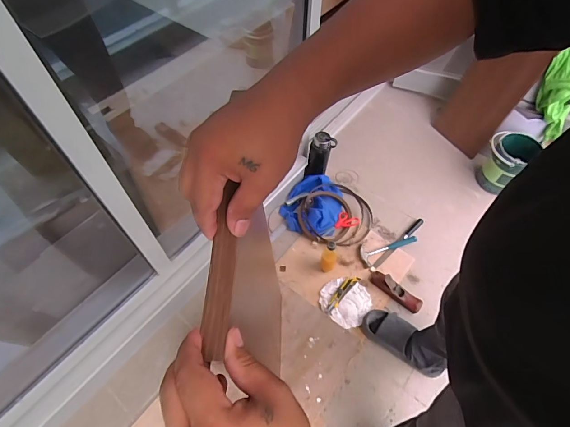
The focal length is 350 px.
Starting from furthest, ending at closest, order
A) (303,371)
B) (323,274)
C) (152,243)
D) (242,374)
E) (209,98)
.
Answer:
(209,98)
(323,274)
(152,243)
(303,371)
(242,374)

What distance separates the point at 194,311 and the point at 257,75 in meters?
1.179

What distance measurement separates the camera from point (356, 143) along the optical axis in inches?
60.31

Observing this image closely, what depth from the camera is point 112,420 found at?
3.398 ft

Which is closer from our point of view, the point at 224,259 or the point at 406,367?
the point at 224,259

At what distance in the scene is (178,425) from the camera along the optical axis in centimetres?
22.5

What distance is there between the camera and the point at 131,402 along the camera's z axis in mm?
1065

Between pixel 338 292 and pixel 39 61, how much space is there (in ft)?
3.428

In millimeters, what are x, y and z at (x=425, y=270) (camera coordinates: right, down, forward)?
(521, 211, 1292)

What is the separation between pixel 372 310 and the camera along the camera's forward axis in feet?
3.958

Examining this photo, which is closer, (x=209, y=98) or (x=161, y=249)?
(x=161, y=249)

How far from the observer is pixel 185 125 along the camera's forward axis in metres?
1.625

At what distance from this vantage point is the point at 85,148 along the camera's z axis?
633 millimetres

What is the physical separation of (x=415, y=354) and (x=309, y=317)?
408 millimetres

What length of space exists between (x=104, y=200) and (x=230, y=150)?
1.936 ft

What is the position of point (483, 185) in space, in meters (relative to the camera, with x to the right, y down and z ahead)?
(0.825, -0.120, 1.444)

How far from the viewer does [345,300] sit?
121.5cm

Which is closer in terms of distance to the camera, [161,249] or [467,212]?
[161,249]

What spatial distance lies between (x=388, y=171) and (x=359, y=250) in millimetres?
415

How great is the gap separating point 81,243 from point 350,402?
0.973 metres

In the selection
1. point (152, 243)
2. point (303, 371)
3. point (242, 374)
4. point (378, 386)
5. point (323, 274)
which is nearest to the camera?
point (242, 374)

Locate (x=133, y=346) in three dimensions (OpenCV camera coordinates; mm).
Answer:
(-479, 421, 1109)

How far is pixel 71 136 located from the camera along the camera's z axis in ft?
1.962
